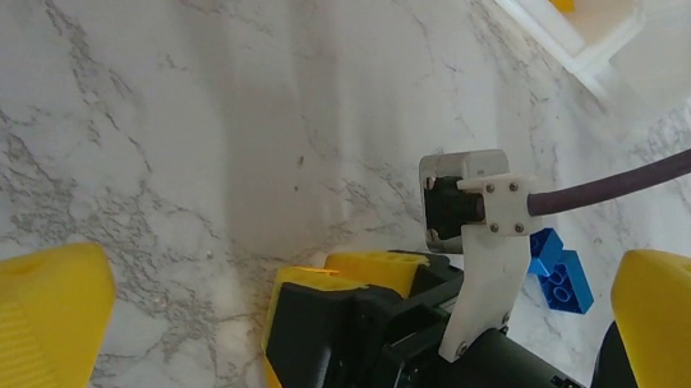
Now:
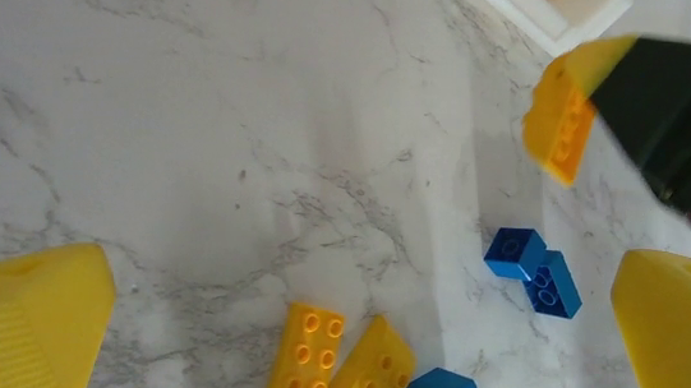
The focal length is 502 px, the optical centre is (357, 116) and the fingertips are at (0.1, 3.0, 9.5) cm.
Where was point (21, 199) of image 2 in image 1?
[120, 167]
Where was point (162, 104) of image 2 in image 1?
[237, 92]
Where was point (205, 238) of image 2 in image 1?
[268, 214]
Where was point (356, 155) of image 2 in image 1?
[397, 150]
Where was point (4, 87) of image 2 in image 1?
[110, 68]
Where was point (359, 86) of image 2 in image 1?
[400, 88]
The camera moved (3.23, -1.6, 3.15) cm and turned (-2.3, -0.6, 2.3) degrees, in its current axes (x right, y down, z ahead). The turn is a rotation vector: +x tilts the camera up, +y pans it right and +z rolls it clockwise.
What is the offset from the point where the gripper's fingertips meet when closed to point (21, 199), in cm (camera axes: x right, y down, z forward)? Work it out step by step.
Match in image 1: (120, 167)
Lens distortion: small
With the camera's turn undone = (120, 167) rotated by (2.3, 0.6, -2.3) degrees = (129, 156)
Disparity in x = 129 - 21 = 108 px
Pixels from centre = 129 - 357 = -228 px
Depth = (focal length × move right - pixels from centre × move ahead) / disparity = (502 × 3.23 - (-228) × 3.15) / 108 = (1621.46 - (-718.2)) / 108 = 2339.66 / 108 = 21.7 cm
Right of the camera ≈ -14.7 cm
Down from the camera ≈ 3.6 cm
Offset = (right, down, depth) - fingertips = (-14.7, 3.6, 21.7) - (0.1, 3.0, 9.5) = (-14.8, 0.6, 12.2) cm
Between the fingers? no
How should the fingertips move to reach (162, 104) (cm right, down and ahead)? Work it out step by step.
Match in image 1: (237, 92)
Lens distortion: small
With the camera's turn undone = (237, 92) rotated by (2.3, 0.6, -2.3) degrees = (241, 77)
Disparity in x = 241 - 162 = 79 px
Pixels from centre = 241 - 357 = -116 px
Depth = (focal length × move right - pixels from centre × move ahead) / disparity = (502 × 3.23 - (-116) × 3.15) / 79 = (1621.46 - (-365.4)) / 79 = 1986.86 / 79 = 25.2 cm
Right of the camera = (x - centre x) × depth / focal length = (162 - 357) × 25.2 / 502 = -9.8 cm
Down from the camera = (y - centre y) × depth / focal length = (104 - 116) × 25.2 / 502 = -0.6 cm
Offset = (right, down, depth) - fingertips = (-9.8, -0.6, 25.2) - (0.1, 3.0, 9.5) = (-9.9, -3.6, 15.7) cm
Between the fingers? no
